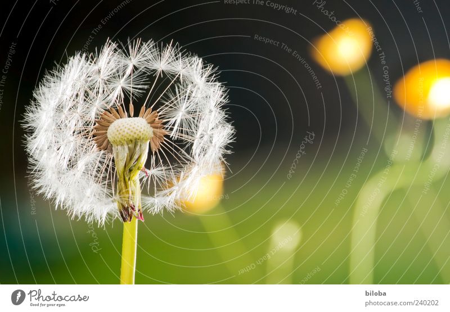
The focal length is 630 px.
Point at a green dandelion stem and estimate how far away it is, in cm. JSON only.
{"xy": [129, 252], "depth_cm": 13.1}
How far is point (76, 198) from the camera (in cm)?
12.8
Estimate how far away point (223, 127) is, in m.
0.13
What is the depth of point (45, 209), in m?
0.13
